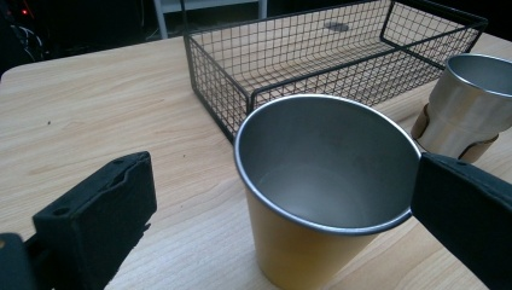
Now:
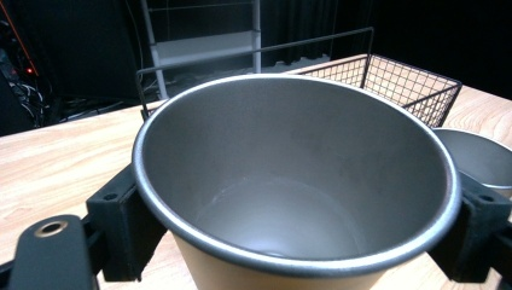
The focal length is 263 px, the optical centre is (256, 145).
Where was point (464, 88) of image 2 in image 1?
[483, 35]
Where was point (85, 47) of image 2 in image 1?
out of view
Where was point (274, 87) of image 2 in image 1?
moved
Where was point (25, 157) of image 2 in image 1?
[65, 81]
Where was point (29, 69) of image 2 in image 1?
[24, 10]
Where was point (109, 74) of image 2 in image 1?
[110, 19]
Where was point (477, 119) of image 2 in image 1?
hidden
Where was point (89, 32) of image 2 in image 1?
out of view
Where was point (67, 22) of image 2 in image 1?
out of view
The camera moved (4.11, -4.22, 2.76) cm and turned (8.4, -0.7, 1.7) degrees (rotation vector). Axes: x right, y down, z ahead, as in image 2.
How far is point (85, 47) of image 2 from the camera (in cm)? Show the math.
In image 1: out of view, so can't triangulate
Depth by eye: about 141.6 cm
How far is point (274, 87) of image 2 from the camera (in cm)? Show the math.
In image 1: it moved, so can't triangulate
Depth by eye: about 9.6 cm
